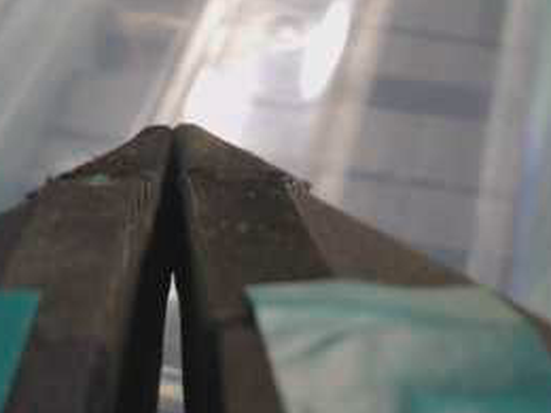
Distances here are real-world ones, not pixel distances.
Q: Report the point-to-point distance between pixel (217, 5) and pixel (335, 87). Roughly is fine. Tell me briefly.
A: 6 centimeters or so.
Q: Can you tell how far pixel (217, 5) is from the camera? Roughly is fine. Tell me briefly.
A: Roughly 46 centimeters from the viewpoint.
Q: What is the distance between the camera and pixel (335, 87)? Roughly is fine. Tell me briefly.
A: Looks like 43 centimeters.
